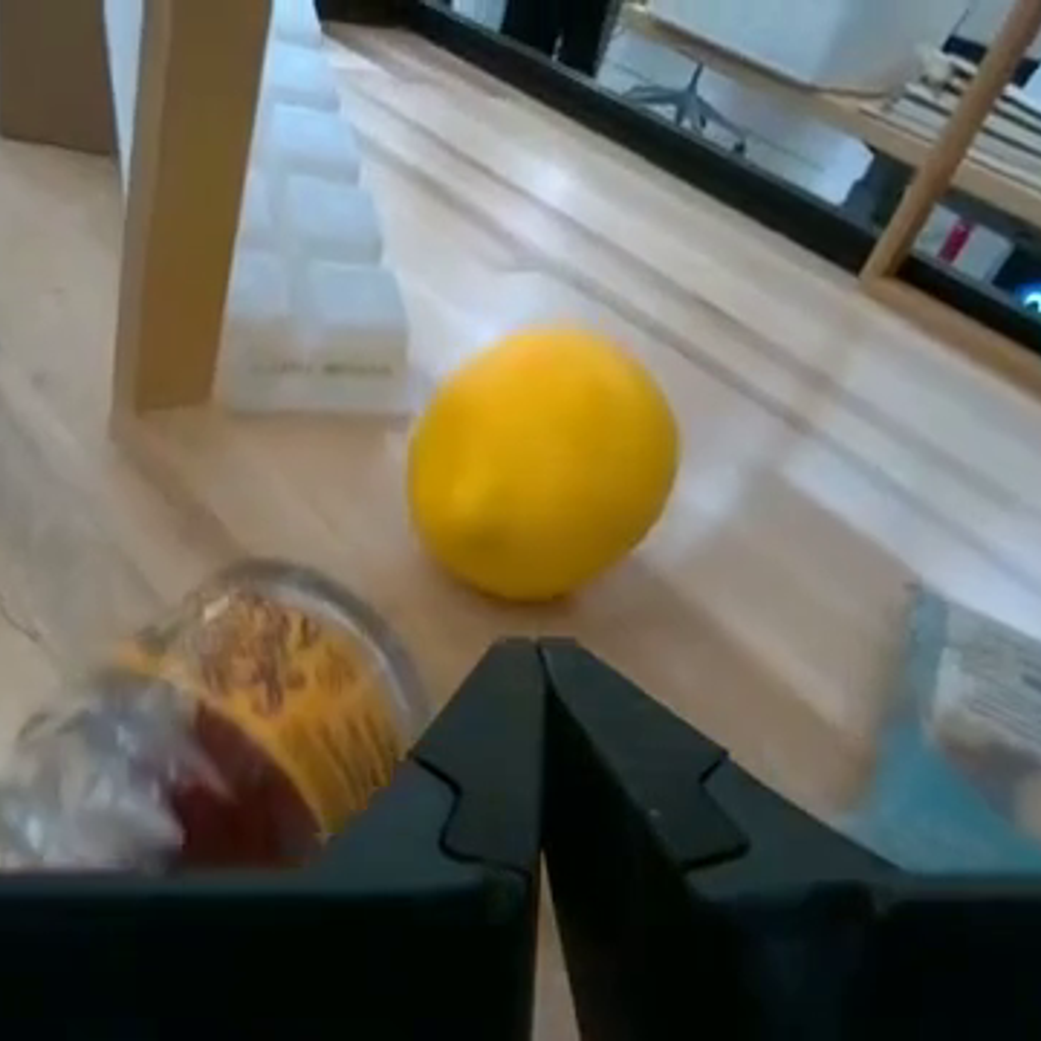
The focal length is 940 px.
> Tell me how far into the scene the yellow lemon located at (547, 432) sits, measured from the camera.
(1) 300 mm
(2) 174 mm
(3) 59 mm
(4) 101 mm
2
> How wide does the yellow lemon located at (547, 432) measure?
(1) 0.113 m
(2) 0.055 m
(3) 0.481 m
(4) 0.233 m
2
